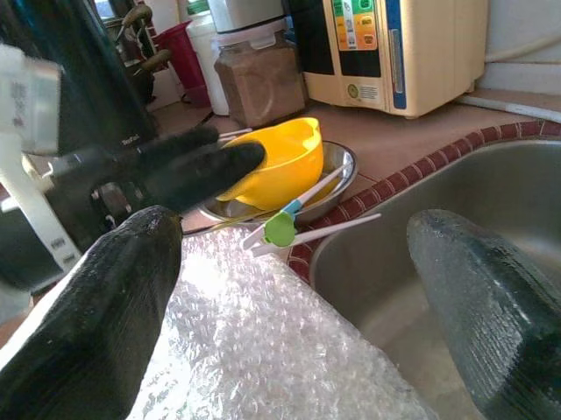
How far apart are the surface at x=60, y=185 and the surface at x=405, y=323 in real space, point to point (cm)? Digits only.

36.1

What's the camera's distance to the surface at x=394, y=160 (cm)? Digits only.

38.8

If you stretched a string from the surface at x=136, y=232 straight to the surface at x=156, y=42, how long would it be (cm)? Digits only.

78.9

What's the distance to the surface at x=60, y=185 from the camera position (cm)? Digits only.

17.2

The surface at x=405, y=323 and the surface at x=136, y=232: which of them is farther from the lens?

surface at x=405, y=323

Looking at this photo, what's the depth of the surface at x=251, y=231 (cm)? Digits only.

29.4

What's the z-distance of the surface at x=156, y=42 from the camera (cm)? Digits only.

74.4

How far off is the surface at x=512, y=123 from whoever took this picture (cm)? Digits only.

39.2

